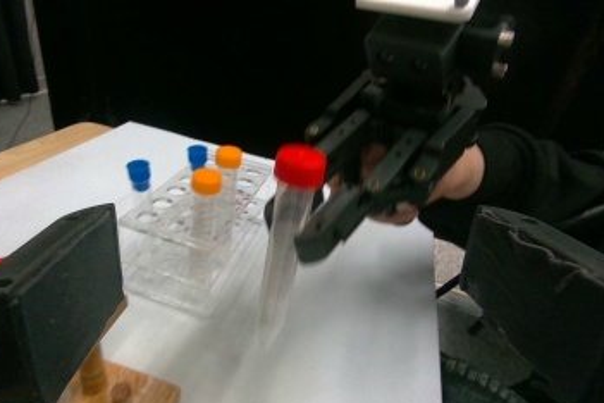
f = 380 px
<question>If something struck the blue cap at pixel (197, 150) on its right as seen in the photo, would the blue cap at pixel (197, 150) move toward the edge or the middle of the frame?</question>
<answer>the edge</answer>
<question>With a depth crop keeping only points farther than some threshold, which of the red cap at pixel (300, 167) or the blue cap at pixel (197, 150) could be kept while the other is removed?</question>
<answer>the blue cap</answer>
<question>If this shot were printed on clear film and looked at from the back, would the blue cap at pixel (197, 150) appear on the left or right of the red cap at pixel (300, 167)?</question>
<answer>right</answer>
